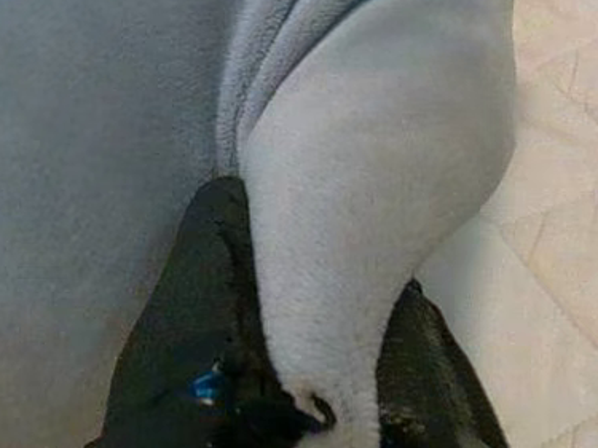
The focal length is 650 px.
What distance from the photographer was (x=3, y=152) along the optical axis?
0.084 metres

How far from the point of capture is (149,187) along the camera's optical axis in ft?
0.304

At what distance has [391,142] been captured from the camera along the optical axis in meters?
0.080

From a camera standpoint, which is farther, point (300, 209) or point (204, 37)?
point (204, 37)

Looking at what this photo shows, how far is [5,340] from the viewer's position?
83 mm

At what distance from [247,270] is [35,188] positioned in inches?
1.45

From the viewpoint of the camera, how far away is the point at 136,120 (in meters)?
0.092

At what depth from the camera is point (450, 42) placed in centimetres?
9.9

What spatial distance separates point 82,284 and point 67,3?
0.131 ft

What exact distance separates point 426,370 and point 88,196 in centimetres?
5.1

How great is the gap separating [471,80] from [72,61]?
5.8 cm

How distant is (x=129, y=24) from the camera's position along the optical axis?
0.091m

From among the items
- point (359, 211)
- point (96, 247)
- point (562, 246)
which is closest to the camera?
point (359, 211)

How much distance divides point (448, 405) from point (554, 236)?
269 mm

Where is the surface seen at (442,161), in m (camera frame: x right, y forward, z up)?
(0.018, 0.084, 0.008)

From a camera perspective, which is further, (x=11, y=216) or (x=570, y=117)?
(x=570, y=117)

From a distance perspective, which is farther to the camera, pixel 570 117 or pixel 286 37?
pixel 570 117

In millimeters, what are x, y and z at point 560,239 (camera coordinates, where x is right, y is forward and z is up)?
(117, 311, -7)

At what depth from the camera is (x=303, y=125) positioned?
0.082 meters

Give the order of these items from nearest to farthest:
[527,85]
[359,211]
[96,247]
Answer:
[359,211]
[96,247]
[527,85]

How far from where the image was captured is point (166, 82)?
9.3 centimetres

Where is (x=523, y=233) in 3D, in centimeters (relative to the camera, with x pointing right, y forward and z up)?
(10.3, 31.7, -0.4)

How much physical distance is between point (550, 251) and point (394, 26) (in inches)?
9.37
